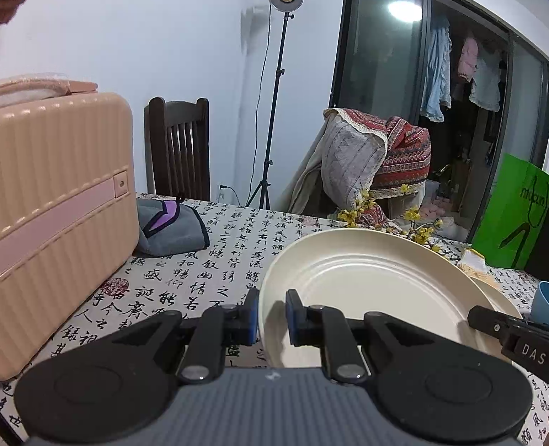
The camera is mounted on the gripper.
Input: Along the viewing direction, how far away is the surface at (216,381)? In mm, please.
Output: around 55 mm
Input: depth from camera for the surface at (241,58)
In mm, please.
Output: around 1446 mm
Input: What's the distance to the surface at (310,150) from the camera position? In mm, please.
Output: around 1187 mm
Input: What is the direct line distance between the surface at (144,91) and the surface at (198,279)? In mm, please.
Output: around 538 mm
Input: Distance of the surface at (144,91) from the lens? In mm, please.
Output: around 579 mm
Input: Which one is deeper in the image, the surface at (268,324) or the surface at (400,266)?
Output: the surface at (400,266)
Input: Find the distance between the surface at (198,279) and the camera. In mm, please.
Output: around 358 mm
